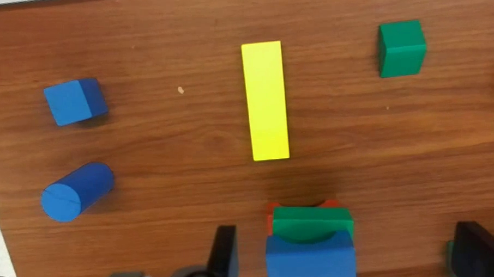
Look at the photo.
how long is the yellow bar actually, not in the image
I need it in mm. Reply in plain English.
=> 90 millimetres or so.
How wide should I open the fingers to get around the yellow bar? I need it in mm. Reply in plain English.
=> Best guess: 30 millimetres.
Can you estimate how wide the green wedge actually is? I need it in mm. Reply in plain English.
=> That'd be about 33 millimetres.
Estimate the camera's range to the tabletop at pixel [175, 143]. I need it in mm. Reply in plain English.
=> About 340 millimetres.
